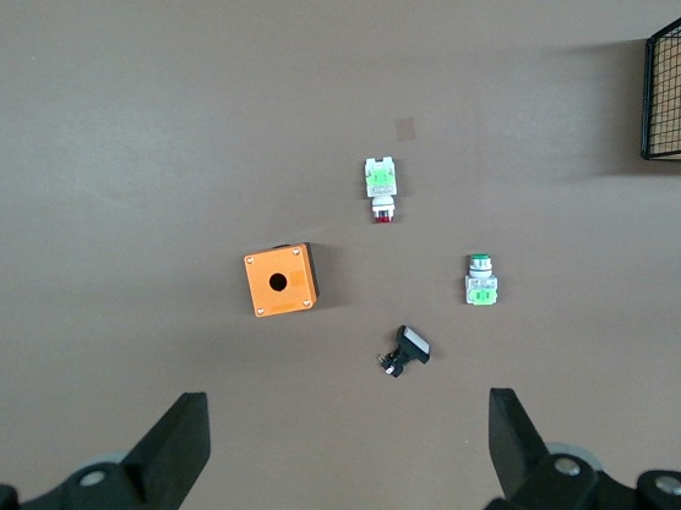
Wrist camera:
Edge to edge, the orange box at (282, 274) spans 8 centimeters.
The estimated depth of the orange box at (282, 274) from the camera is 58 centimeters.
